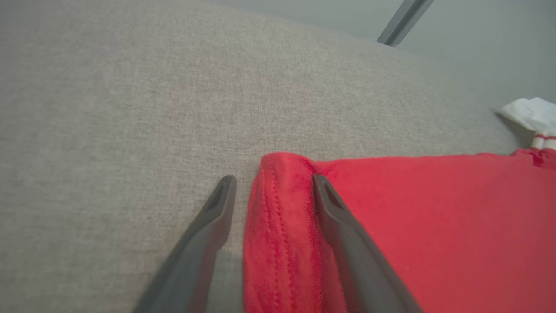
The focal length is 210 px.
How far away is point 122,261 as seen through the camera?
0.073m

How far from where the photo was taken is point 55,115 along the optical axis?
93 mm

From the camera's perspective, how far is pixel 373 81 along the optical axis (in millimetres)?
179

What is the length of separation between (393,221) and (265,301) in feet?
0.241

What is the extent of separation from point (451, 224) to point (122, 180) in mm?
166

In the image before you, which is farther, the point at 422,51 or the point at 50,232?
the point at 422,51

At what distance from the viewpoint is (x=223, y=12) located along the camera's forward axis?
180 millimetres

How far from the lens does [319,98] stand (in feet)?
0.478

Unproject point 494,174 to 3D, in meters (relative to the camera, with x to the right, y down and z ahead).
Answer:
(0.155, 0.007, 0.146)

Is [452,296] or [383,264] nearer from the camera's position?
[383,264]

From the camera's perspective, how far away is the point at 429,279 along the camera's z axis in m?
0.097

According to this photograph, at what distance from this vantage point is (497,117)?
0.217 meters

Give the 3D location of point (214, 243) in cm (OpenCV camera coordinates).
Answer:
(-2.2, 2.7, 7.2)

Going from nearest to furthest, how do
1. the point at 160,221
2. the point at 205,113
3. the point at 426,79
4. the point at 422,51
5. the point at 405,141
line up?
the point at 160,221
the point at 205,113
the point at 405,141
the point at 426,79
the point at 422,51

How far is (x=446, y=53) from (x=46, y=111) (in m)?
0.798

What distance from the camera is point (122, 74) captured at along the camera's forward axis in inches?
4.50

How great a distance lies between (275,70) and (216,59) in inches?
1.61

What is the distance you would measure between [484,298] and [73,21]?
11.35 inches

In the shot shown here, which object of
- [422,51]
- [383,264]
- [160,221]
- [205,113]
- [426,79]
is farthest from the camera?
[422,51]

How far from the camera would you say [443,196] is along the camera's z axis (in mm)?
123

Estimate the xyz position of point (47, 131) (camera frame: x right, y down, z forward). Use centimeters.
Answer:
(-10.2, -1.5, 8.8)

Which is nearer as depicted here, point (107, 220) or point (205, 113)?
point (107, 220)

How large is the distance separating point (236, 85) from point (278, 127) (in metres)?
0.039
